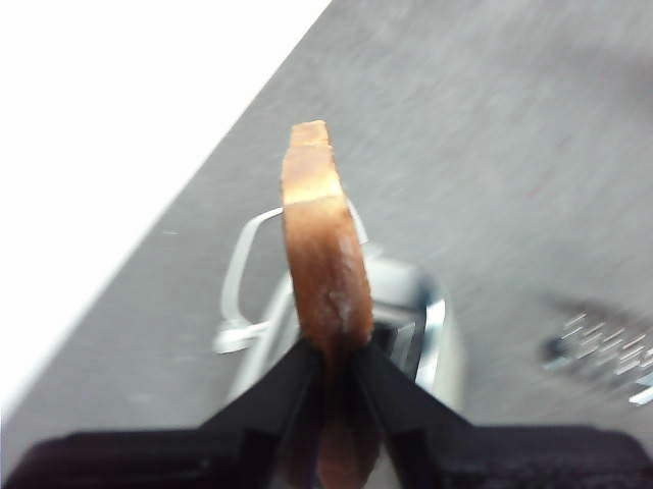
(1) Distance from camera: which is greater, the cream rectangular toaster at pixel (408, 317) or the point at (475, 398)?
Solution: point at (475, 398)
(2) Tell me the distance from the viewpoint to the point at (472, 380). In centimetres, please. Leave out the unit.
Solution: 51.0
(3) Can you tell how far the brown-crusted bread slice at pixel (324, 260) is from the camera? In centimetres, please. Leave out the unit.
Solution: 10.3
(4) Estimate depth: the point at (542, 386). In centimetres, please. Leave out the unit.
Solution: 48.6
